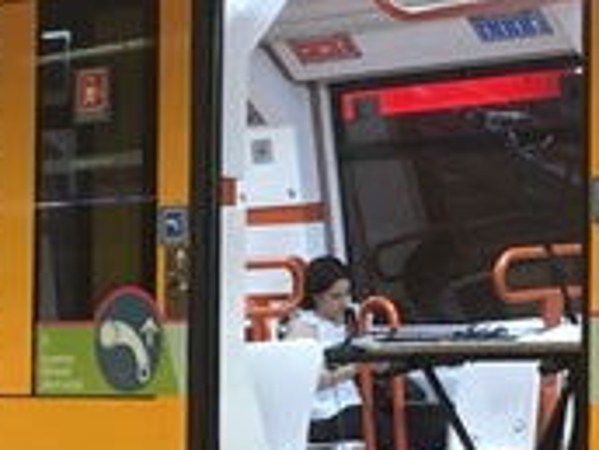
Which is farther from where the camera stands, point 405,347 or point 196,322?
point 405,347

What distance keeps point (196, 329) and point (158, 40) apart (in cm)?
76

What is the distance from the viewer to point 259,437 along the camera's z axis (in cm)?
468

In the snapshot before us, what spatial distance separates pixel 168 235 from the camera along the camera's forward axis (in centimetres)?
452

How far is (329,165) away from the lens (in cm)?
874

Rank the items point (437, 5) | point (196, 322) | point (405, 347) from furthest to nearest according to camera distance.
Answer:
1. point (437, 5)
2. point (405, 347)
3. point (196, 322)

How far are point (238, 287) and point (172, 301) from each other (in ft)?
0.64

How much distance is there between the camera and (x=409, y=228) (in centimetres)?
853

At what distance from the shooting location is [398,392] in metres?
6.56

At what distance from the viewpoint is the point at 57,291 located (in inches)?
190

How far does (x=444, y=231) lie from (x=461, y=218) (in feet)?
0.46

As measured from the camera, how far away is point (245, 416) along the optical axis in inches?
181

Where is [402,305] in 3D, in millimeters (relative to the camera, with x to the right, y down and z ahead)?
(501, 389, 8535)

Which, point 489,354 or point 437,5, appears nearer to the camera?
point 489,354

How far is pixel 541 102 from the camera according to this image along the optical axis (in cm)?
794

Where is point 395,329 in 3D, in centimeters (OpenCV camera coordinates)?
(38, 41, 691)

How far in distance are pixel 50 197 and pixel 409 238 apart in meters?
3.86

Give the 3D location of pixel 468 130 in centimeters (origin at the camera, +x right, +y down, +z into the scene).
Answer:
(79, -44, 818)

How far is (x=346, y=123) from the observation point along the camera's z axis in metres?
8.71

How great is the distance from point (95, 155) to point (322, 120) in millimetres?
4059

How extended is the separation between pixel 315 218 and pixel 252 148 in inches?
18.1

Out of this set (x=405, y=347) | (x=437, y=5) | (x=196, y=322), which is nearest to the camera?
(x=196, y=322)
